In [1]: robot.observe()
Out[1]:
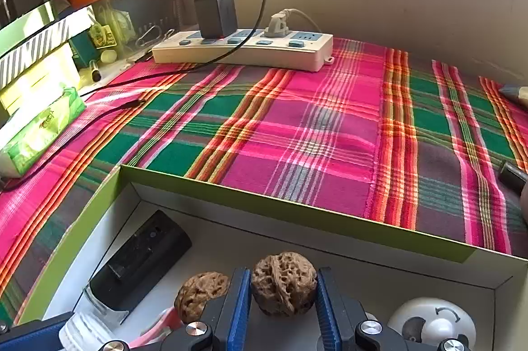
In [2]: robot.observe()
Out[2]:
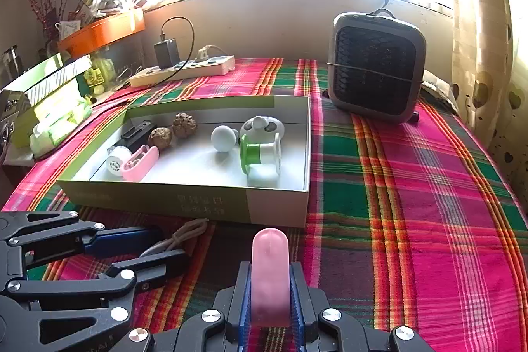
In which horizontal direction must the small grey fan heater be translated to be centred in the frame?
Left.
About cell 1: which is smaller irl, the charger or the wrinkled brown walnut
The wrinkled brown walnut.
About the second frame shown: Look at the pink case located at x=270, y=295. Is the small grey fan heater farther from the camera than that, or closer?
Farther.
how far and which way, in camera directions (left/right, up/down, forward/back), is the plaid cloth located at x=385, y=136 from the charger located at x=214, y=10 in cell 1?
Right 16.6cm / down 19.1cm / back 7.3cm.
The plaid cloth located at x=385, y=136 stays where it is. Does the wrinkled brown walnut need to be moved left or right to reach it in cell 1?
Right.
